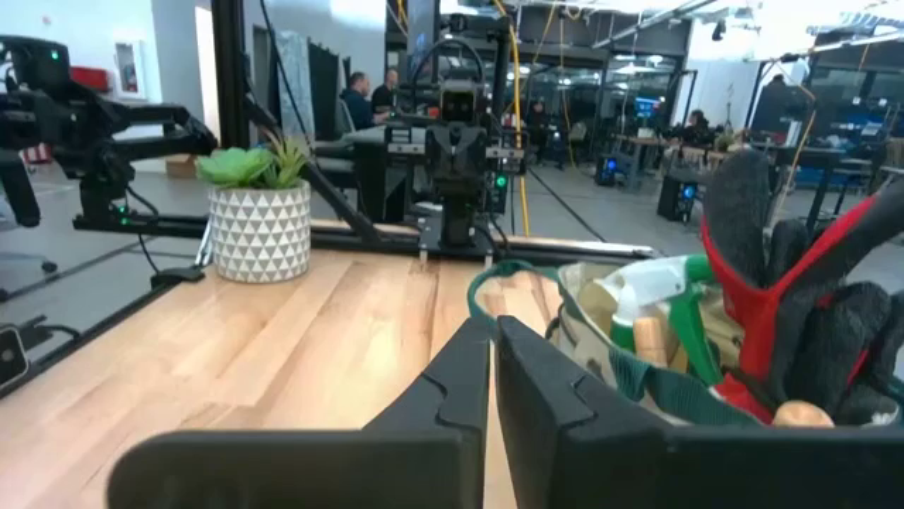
### How much does the potted green plant at [259, 191] measure along its longest side?
Roughly 6.9 inches.

### For this image, determine the depth of the potted green plant at [259, 191].
Roughly 22.5 inches.

### Before I do anything, I need to know how wide the potted green plant at [259, 191] is.
Roughly 4.8 inches.

